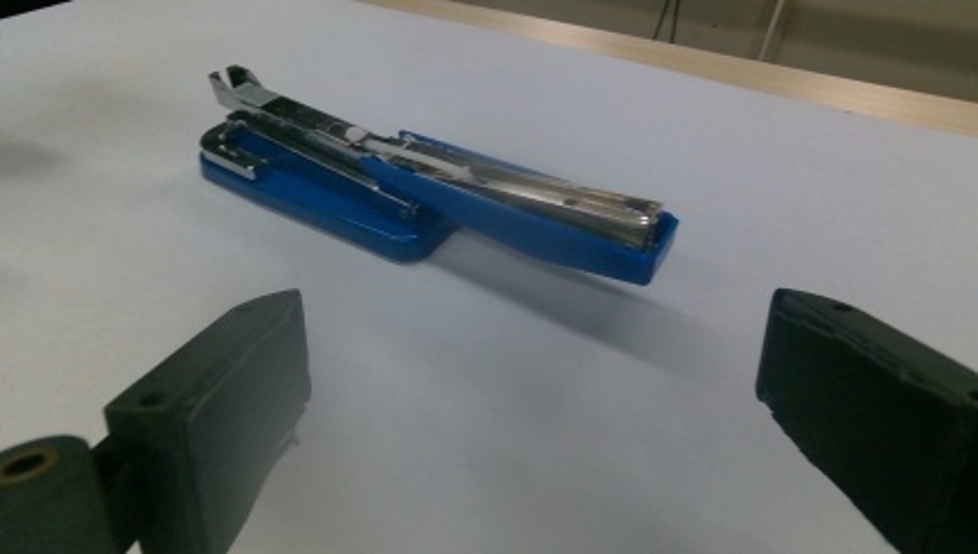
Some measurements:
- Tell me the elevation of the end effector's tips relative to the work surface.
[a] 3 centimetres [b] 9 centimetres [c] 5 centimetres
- [c] 5 centimetres
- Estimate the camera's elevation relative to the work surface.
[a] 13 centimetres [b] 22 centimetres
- [a] 13 centimetres
